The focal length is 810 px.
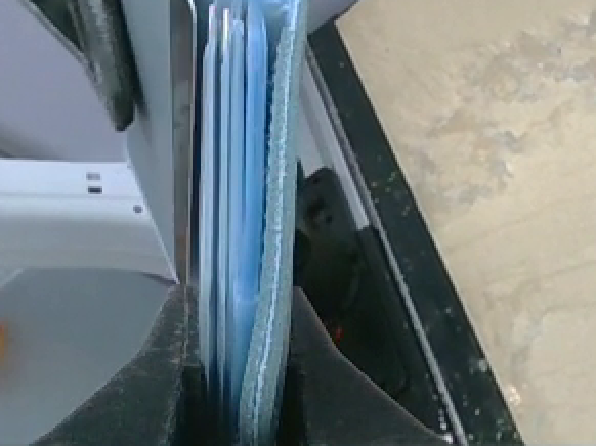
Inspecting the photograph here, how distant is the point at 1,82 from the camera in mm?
728

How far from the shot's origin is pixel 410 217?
0.584 m

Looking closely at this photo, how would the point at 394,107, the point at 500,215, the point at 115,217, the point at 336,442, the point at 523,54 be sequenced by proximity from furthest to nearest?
the point at 394,107
the point at 523,54
the point at 500,215
the point at 115,217
the point at 336,442

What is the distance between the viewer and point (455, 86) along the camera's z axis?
0.600 metres

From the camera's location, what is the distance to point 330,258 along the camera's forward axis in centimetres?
57.3

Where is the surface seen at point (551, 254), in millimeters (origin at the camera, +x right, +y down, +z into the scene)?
(154, 19, 500)

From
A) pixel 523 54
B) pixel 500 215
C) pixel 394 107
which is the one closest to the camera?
pixel 500 215

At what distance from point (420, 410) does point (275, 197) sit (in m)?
0.441

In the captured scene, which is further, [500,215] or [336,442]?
[500,215]

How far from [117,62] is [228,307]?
0.093 m

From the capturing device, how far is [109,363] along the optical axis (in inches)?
28.52

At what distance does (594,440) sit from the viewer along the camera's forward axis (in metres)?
0.442

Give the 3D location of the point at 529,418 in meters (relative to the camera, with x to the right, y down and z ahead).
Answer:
(0.132, 0.112, 0.469)

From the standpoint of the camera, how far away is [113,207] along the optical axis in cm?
45.6

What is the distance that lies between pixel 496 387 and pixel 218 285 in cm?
42.2

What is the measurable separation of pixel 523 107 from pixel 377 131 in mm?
123

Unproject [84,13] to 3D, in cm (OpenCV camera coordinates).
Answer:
(-4.8, -4.8, 17.9)

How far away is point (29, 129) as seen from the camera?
77.7cm

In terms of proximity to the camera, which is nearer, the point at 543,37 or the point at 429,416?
the point at 429,416

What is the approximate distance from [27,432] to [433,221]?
45.4 cm

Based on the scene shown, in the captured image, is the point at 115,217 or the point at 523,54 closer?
the point at 115,217

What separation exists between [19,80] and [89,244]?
33.9 cm

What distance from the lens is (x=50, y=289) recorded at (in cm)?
83.8
